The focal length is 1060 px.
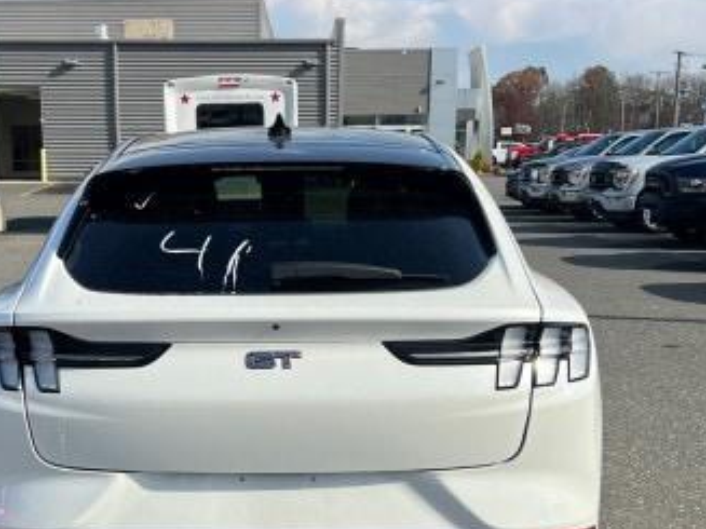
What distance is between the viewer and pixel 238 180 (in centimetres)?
351

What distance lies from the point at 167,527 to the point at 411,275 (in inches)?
40.4

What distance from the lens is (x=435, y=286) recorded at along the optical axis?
3.13 metres

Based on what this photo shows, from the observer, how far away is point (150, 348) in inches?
114

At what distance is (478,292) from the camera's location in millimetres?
3092

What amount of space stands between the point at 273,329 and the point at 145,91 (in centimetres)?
3485

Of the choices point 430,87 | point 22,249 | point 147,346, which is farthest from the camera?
point 430,87

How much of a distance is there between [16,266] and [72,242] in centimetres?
1189

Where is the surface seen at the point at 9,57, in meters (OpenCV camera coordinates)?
(-11.76, -7.10, 36.44)

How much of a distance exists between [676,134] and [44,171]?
23.6 meters

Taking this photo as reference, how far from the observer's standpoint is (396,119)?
196 ft

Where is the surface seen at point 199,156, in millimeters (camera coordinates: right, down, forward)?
(-523, -366, 3645)

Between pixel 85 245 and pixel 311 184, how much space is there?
76 centimetres

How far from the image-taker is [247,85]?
53.4 ft

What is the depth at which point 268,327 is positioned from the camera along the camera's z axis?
2902mm

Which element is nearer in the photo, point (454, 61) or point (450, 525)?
point (450, 525)

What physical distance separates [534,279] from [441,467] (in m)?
0.74

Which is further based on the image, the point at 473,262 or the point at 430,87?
the point at 430,87

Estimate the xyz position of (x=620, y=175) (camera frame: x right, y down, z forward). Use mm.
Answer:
(4466, -1454, 18551)

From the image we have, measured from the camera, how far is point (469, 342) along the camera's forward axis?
2.96 meters

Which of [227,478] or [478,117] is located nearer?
[227,478]

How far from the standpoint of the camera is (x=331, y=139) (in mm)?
4133

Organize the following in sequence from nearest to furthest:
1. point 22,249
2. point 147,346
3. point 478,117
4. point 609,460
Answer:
point 147,346, point 609,460, point 22,249, point 478,117
